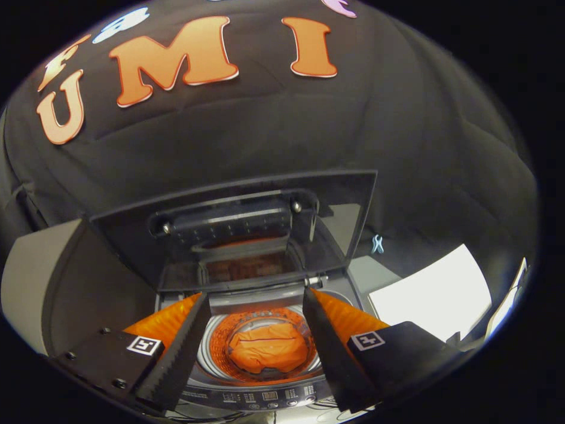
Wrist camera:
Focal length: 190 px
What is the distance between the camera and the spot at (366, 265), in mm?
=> Its depth is about 1176 mm.
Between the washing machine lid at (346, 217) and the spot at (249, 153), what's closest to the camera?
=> The nearer one is the washing machine lid at (346, 217).
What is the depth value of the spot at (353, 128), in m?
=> It's 0.626 m away.
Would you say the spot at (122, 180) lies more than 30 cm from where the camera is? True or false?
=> True.
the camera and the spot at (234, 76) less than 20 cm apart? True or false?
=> False.
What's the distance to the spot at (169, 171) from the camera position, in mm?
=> Approximately 531 mm.
